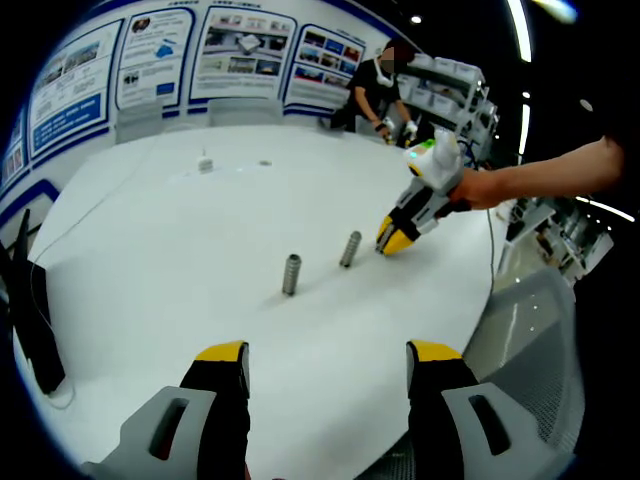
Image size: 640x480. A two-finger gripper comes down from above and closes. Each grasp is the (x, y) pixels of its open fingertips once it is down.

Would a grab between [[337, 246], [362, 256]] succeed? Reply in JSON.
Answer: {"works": true}

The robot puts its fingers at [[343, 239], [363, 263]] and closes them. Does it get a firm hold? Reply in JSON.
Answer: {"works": true}

